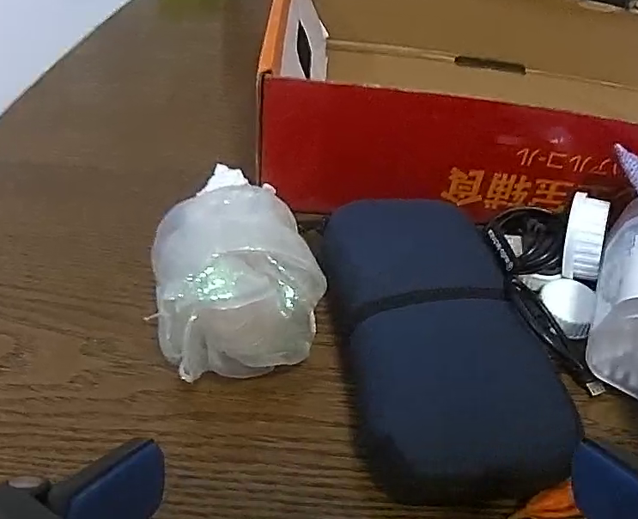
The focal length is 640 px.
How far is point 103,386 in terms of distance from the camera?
22.5 cm

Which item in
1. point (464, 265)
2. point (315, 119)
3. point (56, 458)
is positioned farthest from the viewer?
point (315, 119)

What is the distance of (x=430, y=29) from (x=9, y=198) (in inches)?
12.94

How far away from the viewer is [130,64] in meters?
0.45

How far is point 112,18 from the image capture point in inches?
20.85

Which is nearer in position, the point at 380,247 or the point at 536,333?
the point at 536,333

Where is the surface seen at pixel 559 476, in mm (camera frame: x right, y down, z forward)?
(76, 69, 187)

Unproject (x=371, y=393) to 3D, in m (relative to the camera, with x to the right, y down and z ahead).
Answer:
(0.017, 0.043, 0.205)

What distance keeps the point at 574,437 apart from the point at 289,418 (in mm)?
98

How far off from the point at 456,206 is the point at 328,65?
214 mm

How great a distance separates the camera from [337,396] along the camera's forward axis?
229 millimetres

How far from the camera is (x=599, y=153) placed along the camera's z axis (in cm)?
28.0

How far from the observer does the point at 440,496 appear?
0.606ft

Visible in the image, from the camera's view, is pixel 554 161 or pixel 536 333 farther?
pixel 554 161

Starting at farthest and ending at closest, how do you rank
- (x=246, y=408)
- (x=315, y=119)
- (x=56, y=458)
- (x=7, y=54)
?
1. (x=7, y=54)
2. (x=315, y=119)
3. (x=246, y=408)
4. (x=56, y=458)

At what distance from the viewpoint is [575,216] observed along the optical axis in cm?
26.2

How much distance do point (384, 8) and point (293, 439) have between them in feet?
1.18

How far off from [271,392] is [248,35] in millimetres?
365

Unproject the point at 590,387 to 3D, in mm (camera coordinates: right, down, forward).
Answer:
(107, 50, 234)

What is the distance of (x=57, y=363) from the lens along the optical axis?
0.23 m

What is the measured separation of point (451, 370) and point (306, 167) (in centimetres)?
12.7

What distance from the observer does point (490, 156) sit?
286mm

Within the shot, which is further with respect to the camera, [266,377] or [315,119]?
[315,119]
